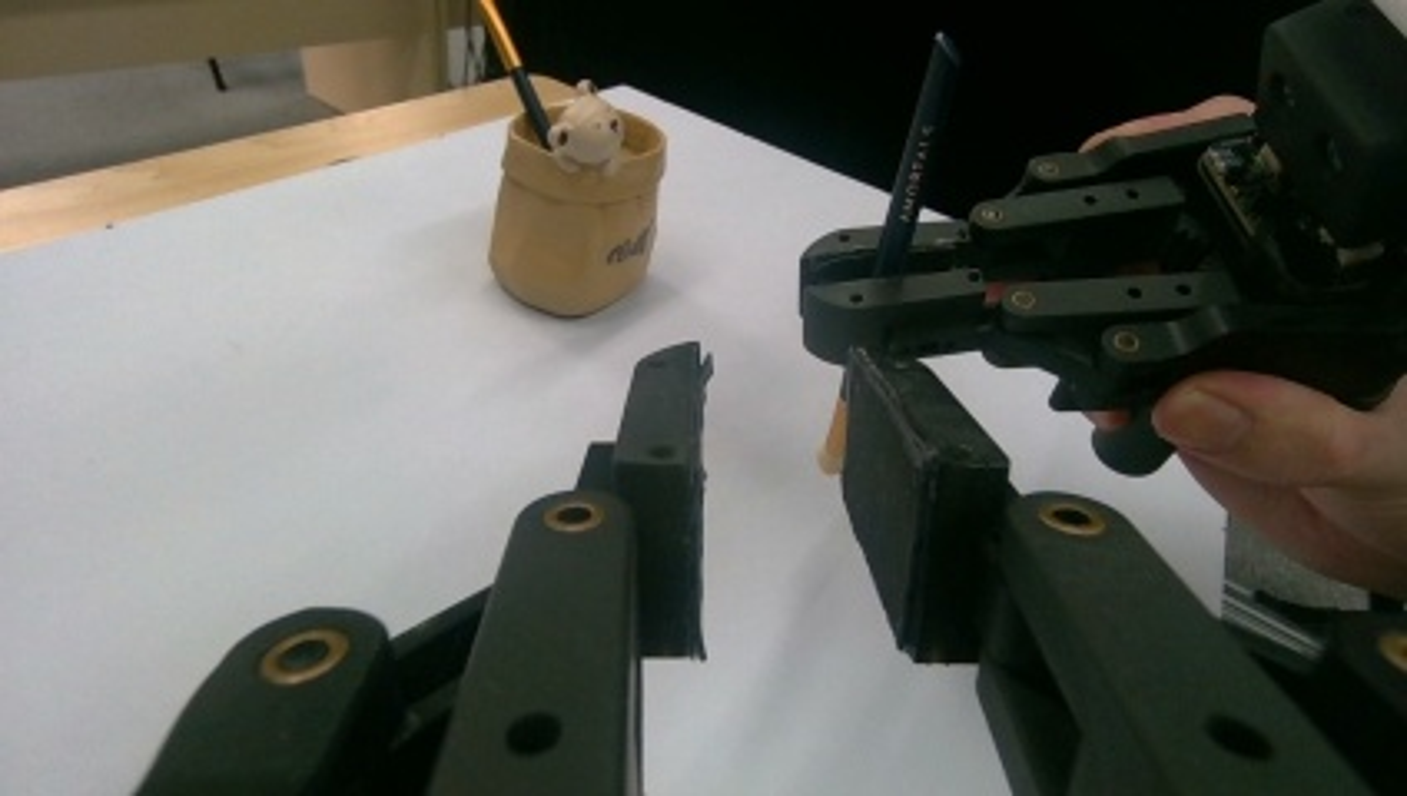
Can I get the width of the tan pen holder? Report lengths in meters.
0.073 metres
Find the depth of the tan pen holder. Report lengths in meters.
0.315 metres
